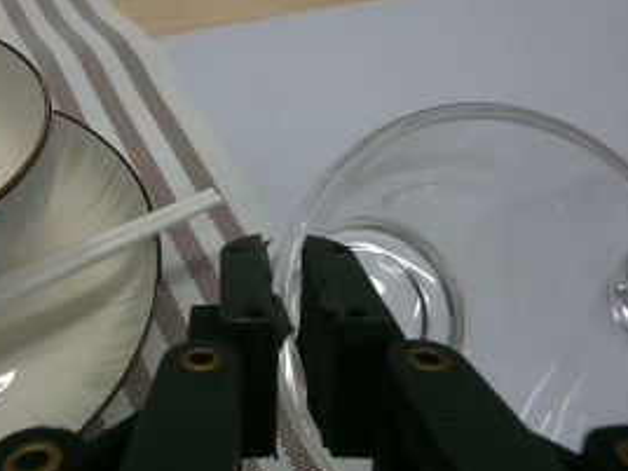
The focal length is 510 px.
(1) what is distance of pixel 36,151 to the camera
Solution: From the lens, pixel 36,151 is about 15.1 centimeters away.
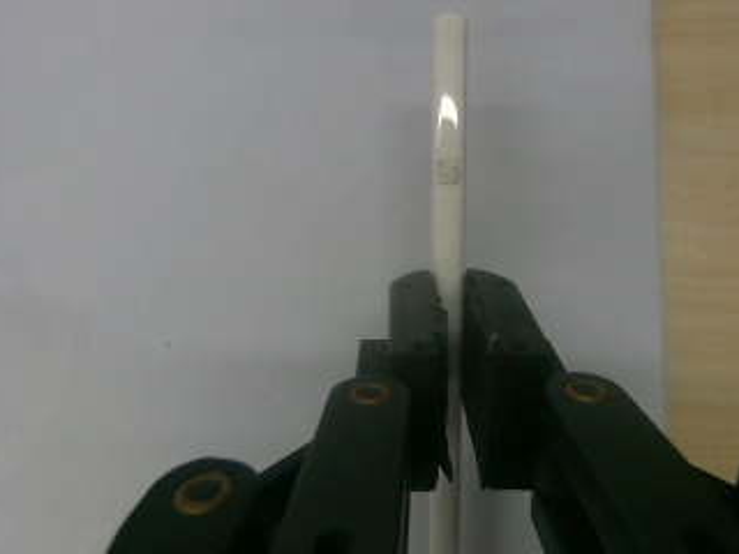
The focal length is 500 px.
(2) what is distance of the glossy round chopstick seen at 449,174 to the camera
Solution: From the lens, the glossy round chopstick seen at 449,174 is about 9.0 centimeters away.
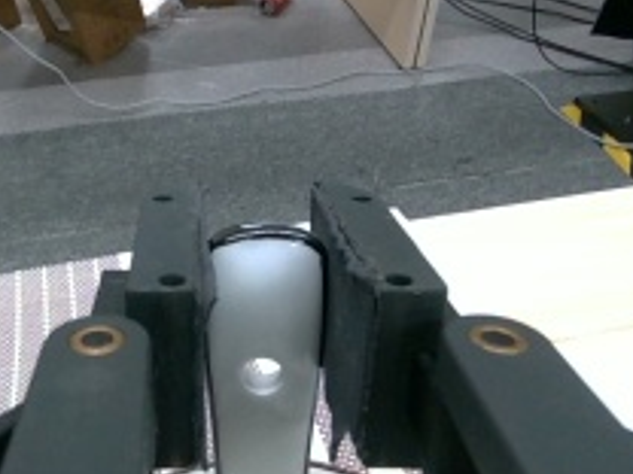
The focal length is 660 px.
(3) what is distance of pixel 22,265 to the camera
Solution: From the lens, pixel 22,265 is about 112.3 centimeters away.
